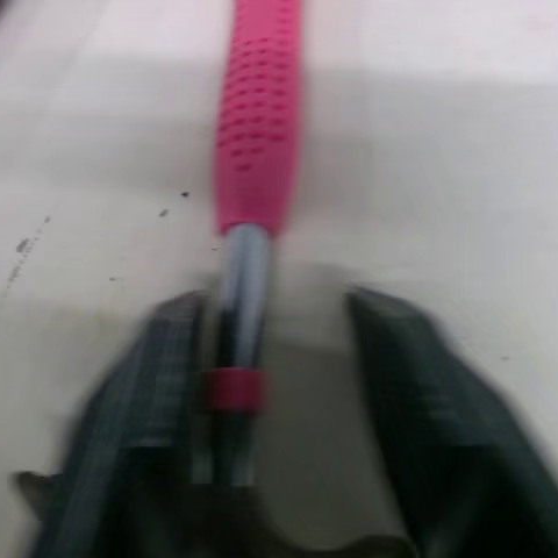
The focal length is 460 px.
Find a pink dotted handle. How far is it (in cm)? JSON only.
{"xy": [257, 122], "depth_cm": 10.9}
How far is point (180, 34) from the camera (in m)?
0.142
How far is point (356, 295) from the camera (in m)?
0.096
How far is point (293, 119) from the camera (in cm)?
11.1
